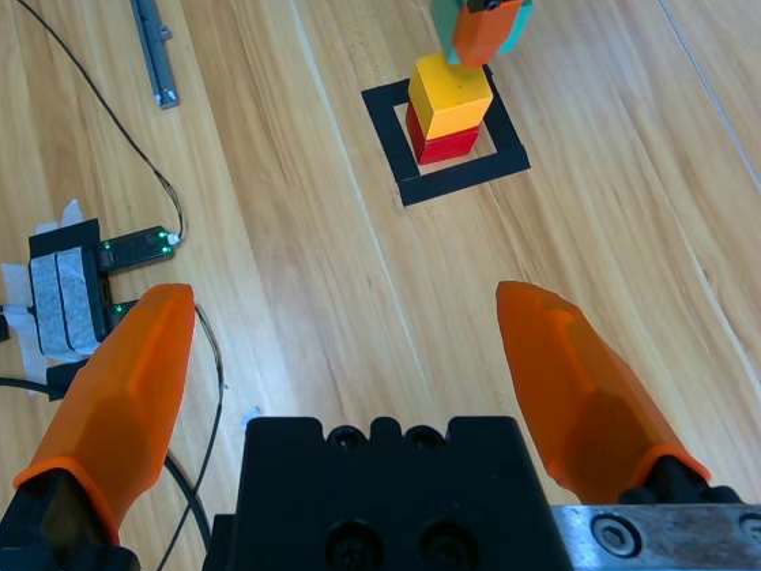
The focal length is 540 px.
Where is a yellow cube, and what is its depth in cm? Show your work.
Location: (451, 96)
Edges: (437, 54), (462, 130)
Size in pixels = √((462 − 437)² + (130 − 54)²) = 80 px
Physical size ≈ 5.3 cm
Depth = focal length × physical size ÷ size in pixels = 540 × 5.3 ÷ 80 = 35.8 cm
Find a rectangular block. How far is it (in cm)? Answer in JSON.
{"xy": [439, 150], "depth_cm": 39.3}
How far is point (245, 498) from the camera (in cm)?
7.1
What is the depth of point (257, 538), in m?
0.066
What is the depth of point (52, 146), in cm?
42.9
